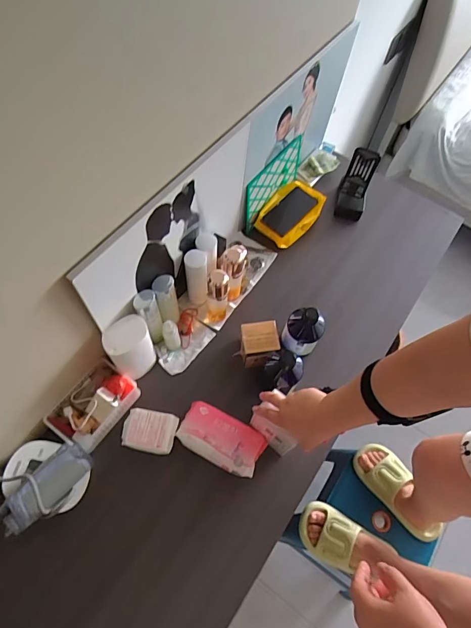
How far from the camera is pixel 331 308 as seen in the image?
1005 millimetres

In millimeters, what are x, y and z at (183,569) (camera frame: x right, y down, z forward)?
(-96, 472, 718)

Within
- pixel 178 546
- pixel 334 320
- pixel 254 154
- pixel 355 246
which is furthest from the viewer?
pixel 355 246

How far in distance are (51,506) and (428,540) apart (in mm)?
895

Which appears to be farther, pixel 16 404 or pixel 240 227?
pixel 240 227

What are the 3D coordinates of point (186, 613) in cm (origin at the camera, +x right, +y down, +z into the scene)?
(-8.6, 52.4, 68.1)

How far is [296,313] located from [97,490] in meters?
0.531

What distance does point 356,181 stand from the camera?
103.4cm

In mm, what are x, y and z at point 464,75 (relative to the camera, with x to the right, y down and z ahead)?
(1073, -1116, 1822)

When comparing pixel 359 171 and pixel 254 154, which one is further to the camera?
pixel 359 171

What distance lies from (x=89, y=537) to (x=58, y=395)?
0.888 ft

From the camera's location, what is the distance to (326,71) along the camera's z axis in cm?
89.7

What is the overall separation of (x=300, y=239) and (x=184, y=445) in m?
0.602

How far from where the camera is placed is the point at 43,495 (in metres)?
0.650

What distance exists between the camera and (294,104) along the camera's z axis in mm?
844

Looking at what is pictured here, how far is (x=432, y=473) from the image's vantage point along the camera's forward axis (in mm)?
618

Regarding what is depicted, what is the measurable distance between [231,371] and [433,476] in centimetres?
43.2

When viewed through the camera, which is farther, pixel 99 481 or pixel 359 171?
pixel 359 171

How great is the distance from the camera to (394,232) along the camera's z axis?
1.118 metres

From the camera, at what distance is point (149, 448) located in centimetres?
74.8

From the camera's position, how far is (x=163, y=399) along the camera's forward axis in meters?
0.826

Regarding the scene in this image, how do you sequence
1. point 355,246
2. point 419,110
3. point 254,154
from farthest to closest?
point 419,110 → point 355,246 → point 254,154

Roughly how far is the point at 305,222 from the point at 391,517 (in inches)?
31.62
